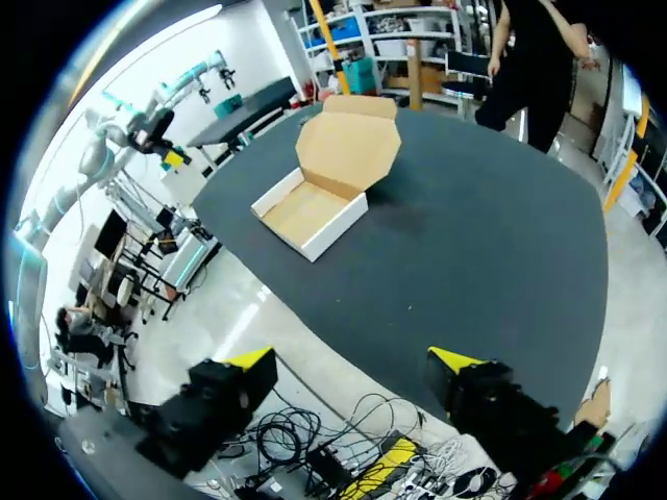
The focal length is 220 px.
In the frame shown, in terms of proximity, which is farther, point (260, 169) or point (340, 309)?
point (260, 169)

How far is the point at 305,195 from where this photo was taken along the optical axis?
1.472 ft

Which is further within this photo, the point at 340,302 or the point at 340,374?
the point at 340,374

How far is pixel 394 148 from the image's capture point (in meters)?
0.30

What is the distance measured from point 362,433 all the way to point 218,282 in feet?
4.63

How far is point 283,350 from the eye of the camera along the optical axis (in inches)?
41.96

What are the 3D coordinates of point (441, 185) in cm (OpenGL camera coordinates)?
(18.0, 15.8, -37.6)

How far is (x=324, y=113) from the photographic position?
382 millimetres

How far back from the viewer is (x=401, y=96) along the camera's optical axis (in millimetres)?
2068

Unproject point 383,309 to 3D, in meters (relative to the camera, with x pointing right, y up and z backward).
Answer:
(0.047, -0.058, -0.295)

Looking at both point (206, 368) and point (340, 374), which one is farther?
point (340, 374)

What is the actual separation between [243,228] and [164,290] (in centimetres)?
204.1

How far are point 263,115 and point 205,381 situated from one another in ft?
5.30

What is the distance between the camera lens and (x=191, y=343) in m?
1.26

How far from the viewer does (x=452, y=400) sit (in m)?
0.07

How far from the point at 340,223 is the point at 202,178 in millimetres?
2927

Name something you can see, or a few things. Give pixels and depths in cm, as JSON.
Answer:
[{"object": "box", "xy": [307, 214], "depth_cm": 41.8}]

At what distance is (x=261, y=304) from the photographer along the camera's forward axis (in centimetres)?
126.0
